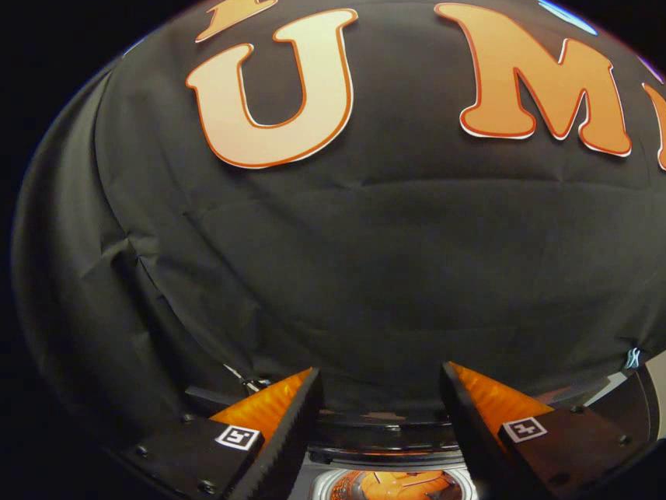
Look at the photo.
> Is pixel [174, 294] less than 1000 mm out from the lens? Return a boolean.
true
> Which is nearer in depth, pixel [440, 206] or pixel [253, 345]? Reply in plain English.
The nearer one is pixel [440, 206].
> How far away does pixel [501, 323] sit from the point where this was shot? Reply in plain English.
Estimated at 453 mm.
